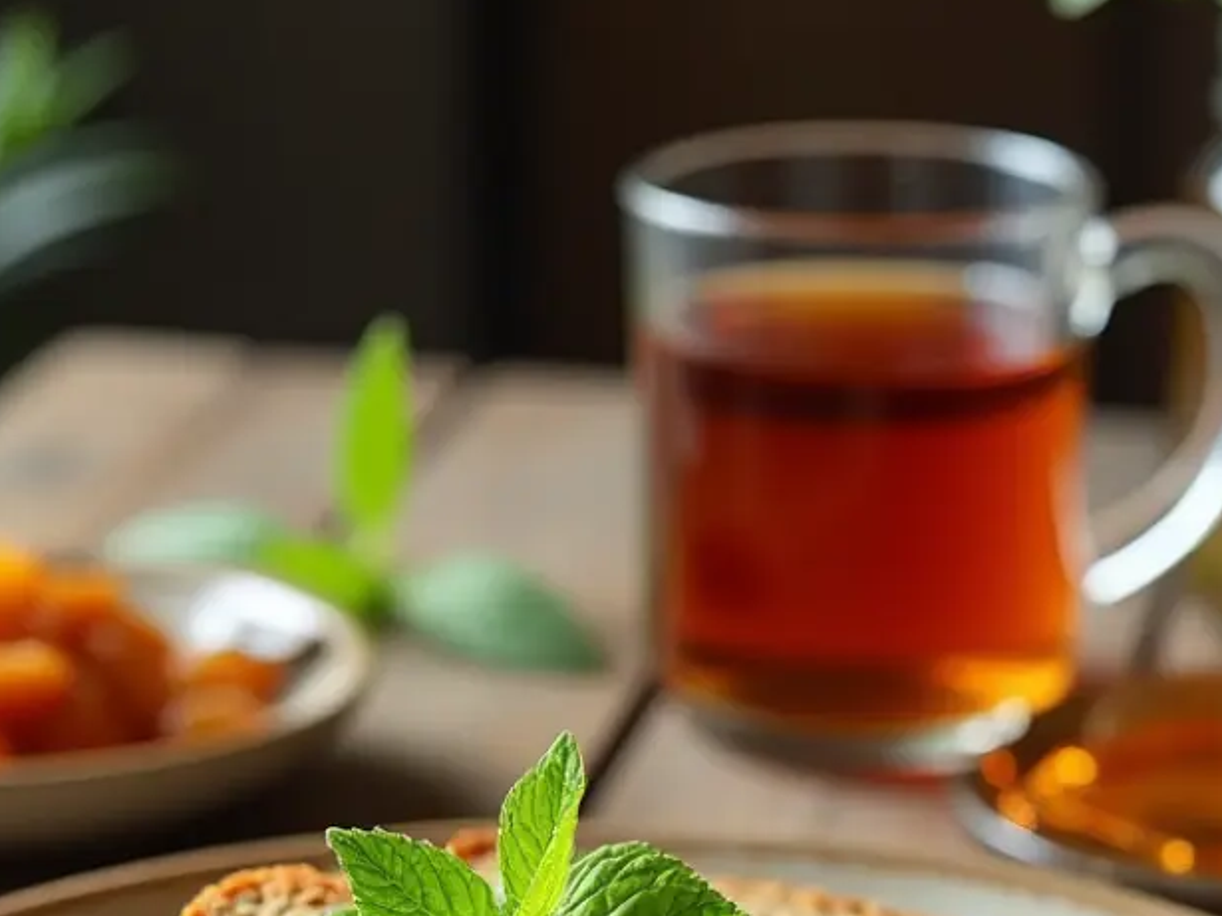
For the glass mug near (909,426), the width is 11.0 cm.
